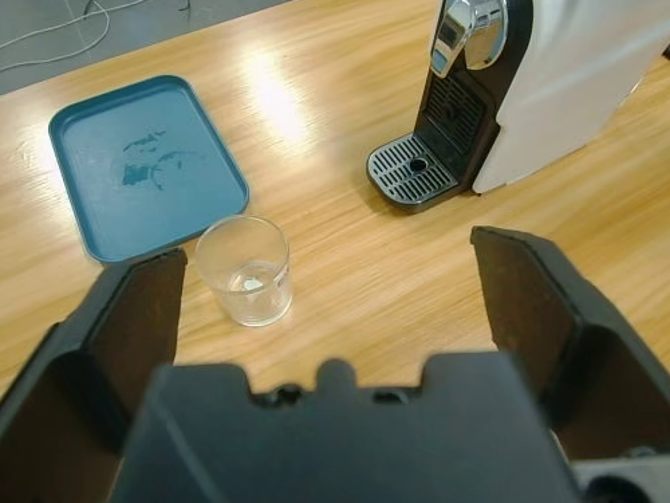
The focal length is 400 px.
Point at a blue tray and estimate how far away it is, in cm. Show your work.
Pixel: (144, 166)
Endpoints: (67, 193), (222, 141)
Apparent span = sqrt((222 - 67)^2 + (193 - 141)^2) = 163 px
Physical span ≈ 17.4 cm
Distance = focal length * physical span / apparent span = 400 * 17.4 / 163 = 42.7 cm
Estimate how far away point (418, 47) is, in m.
0.545
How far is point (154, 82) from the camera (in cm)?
49.3
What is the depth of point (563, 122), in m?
0.386
